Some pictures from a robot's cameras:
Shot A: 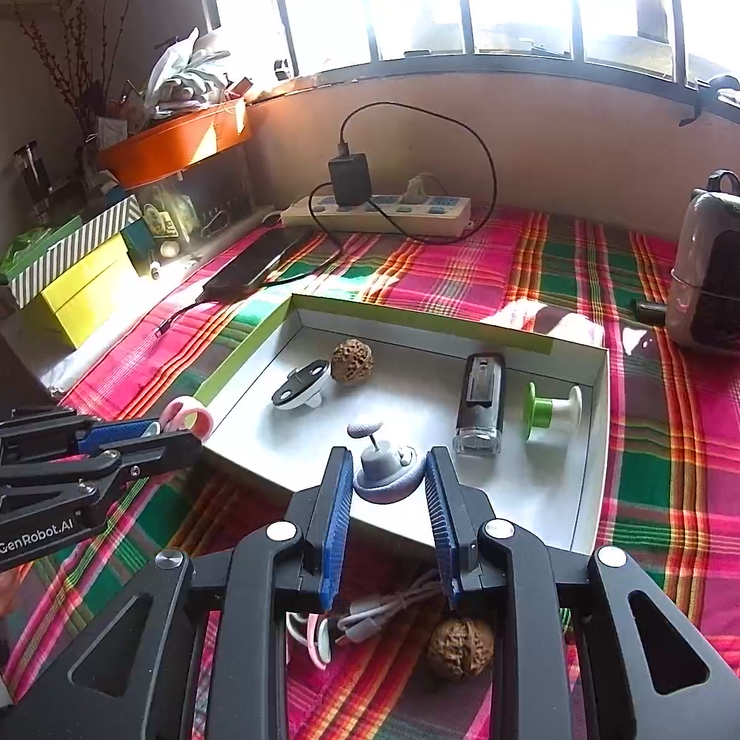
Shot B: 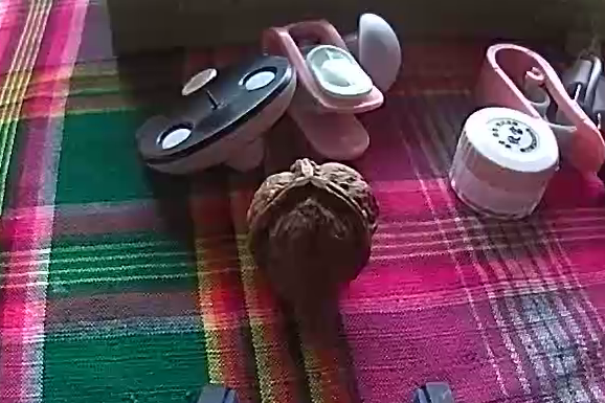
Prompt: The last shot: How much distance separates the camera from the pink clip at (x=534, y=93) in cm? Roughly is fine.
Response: 19 centimetres from the camera.

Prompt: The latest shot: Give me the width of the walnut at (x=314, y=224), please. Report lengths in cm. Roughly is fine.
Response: My estimate is 3 centimetres.

